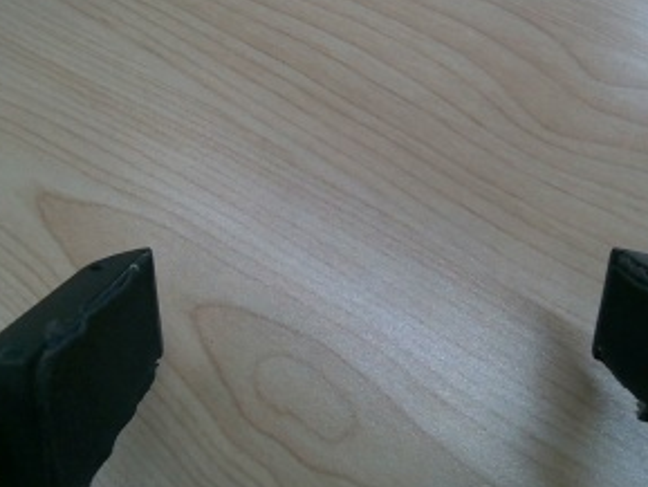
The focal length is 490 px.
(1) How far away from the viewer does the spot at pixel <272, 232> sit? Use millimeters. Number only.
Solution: 124
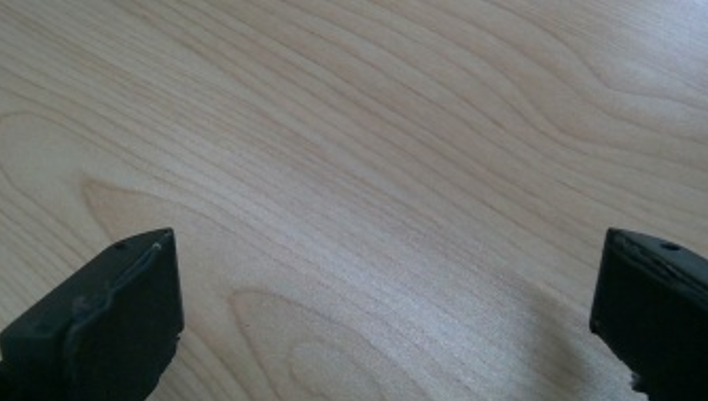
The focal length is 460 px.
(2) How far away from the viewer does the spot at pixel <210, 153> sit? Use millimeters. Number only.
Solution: 135
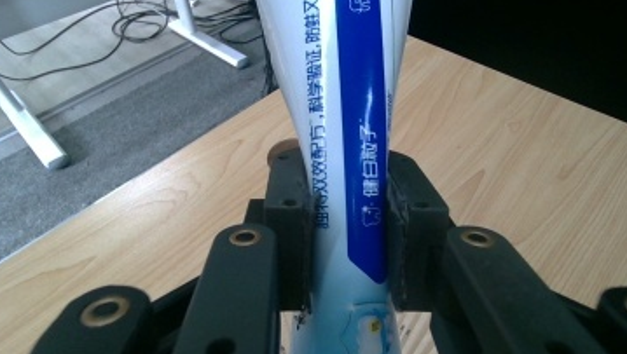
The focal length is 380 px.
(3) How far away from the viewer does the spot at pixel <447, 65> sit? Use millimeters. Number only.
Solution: 427
